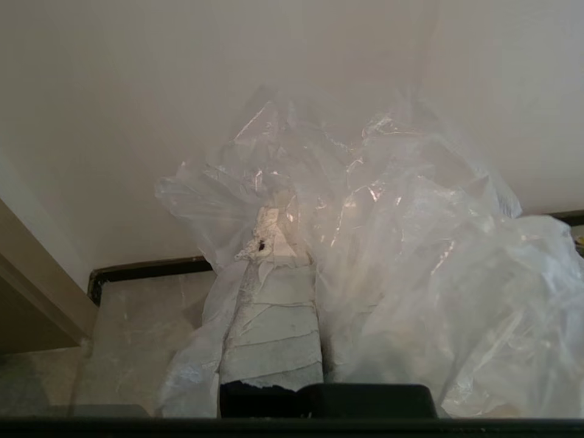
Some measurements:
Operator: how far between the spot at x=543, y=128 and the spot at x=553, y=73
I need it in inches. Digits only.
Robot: 4.5
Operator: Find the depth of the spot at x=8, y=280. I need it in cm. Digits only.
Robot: 58.3
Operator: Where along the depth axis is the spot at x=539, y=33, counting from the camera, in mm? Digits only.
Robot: 577
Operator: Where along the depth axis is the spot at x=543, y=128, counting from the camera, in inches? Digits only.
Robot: 28.3
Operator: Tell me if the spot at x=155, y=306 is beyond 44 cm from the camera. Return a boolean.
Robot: true
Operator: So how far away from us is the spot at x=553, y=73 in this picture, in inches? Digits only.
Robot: 24.9
